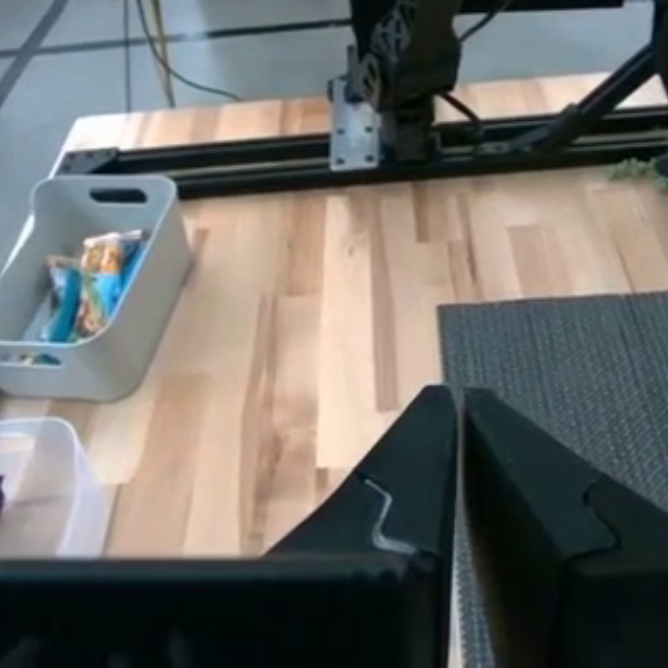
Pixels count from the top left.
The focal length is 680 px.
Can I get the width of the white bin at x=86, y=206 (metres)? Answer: 0.221
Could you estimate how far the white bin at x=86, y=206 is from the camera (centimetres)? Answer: 63.7
